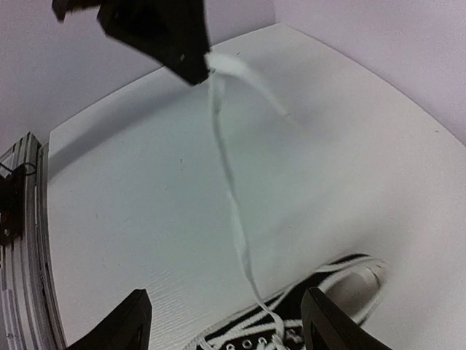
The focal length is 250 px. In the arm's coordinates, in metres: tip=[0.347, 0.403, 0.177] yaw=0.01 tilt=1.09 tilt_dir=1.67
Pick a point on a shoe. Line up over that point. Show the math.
Shoe: pixel (353, 280)
Where the gripper would land: (251, 318)
Offset right in the image ≈ 0.106 m
Offset up in the image ≈ 0.028 m
Image right, in the arm's axes = (cos(yaw), sin(yaw)) = (cos(0.01), sin(0.01)) = (1.000, 0.010)
Image up, in the arm's axes = (-sin(yaw), cos(yaw)) = (-0.010, 1.000)
Move = offset right × image right + offset up × image up = 0.106 × (1.000, 0.010) + 0.028 × (-0.010, 1.000) = (0.106, 0.029) m
Goal = tip + move = (0.347, 0.403) + (0.106, 0.029) = (0.453, 0.432) m
Distance to move = √(0.106² + 0.029²) = 0.110 m
Lined up to begin with (within 0.02 m)? 0.110 ≥ 0.02, so no
